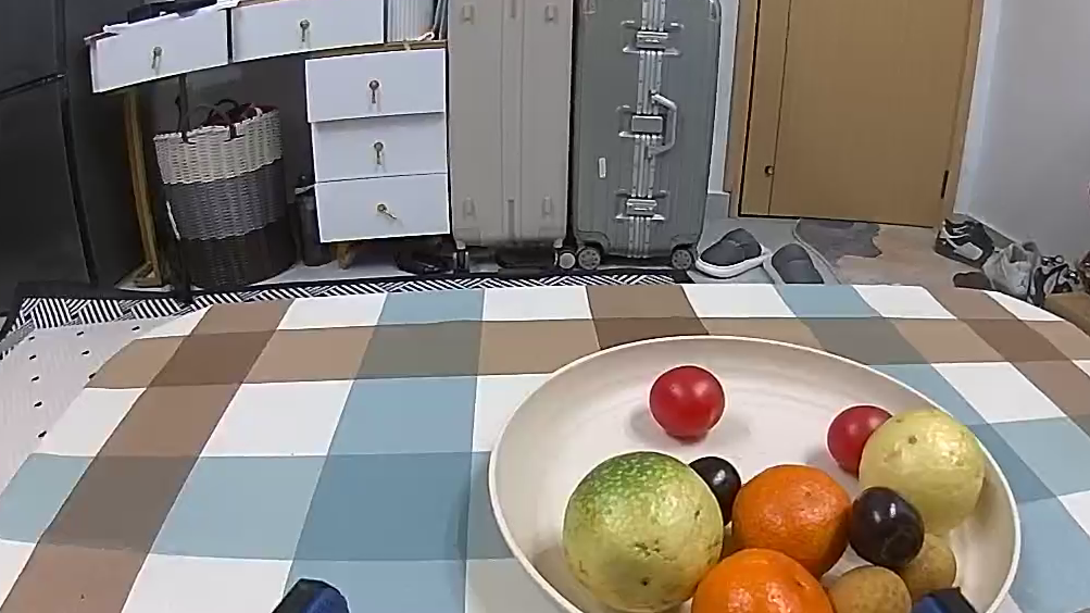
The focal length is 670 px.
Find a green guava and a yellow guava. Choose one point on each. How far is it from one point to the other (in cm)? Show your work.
Green guava: pixel (639, 530), depth: about 20.0 cm
Yellow guava: pixel (924, 467), depth: about 23.8 cm
Gap in the image plane: about 11.1 cm
Depth gap = 23.8 - 20.0 = 3.8 cm
Total distance = sqrt(gap in the image plane^2 + depth gap^2) = sqrt(11.1^2 + 3.8^2) = 11.7 cm
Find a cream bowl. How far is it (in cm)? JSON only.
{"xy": [600, 392], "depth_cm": 32.4}
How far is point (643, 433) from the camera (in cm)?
31.6
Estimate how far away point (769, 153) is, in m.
2.35
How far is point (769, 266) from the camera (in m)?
1.92
